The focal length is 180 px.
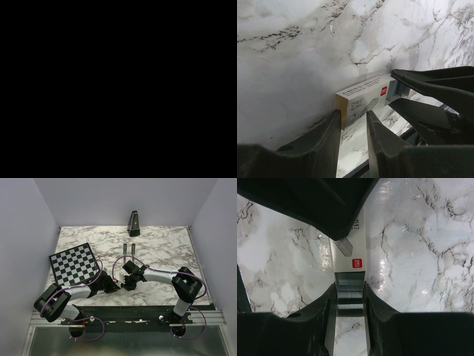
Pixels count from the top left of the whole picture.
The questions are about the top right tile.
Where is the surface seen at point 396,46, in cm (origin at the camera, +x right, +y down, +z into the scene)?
(4.1, -4.2, 17.8)

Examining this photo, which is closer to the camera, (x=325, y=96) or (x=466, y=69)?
(x=325, y=96)

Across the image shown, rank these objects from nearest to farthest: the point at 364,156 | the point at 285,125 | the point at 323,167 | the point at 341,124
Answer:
the point at 323,167
the point at 285,125
the point at 341,124
the point at 364,156

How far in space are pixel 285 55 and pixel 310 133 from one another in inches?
1.75

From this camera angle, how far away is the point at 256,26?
84 mm

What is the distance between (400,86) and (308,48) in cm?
11.4

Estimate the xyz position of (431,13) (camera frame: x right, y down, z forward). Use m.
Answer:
(0.086, -0.085, 0.201)

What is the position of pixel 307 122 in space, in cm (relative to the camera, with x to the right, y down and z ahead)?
(-3.5, 2.5, 13.5)

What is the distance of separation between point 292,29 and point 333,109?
7.4cm

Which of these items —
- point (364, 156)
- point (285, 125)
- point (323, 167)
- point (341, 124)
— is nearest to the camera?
point (323, 167)

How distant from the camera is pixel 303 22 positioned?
0.099 metres

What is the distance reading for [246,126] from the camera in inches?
4.00

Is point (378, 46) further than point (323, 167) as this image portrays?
Yes

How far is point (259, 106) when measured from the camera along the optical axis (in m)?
0.102

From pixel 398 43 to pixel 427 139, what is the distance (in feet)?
0.309

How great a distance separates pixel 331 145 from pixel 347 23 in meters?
0.079

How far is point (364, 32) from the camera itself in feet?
0.448

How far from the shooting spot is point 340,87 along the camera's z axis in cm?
14.5

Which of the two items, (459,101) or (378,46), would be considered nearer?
(459,101)

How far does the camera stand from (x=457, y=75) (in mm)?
171

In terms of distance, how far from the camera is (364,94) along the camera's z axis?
0.475ft

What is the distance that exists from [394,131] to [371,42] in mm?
176

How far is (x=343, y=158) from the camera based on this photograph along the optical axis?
0.200 m
